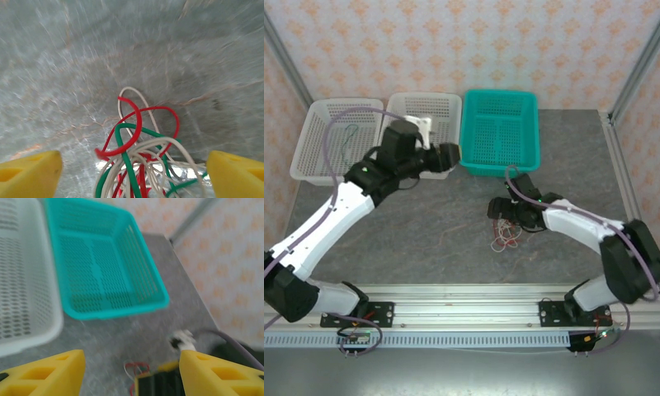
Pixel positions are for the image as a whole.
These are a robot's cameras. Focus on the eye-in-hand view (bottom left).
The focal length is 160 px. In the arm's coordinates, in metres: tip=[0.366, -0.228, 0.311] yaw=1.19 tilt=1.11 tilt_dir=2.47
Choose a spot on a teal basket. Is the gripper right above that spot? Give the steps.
Teal basket: at (115, 311)
Where the gripper would land: (58, 388)
Gap right in the image ≈ 0.065 m
Gap up in the image ≈ 0.131 m
Image right, in the arm's axes = (cos(yaw), sin(yaw)) = (cos(1.19), sin(1.19)) = (0.372, 0.928)
Image up, in the arm's axes = (-sin(yaw), cos(yaw)) = (-0.928, 0.372)
Move = gap right · image right + gap up · image up = 0.065 · (0.372, 0.928) + 0.131 · (-0.928, 0.372) = (-0.097, 0.109) m
New position = tip + move = (0.366, -0.228) + (-0.097, 0.109) = (0.269, -0.119) m
Length of the move = √((-0.097)² + 0.109²) = 0.146 m
Lined up (within 0.02 m)? 0.146 ≥ 0.02, so no
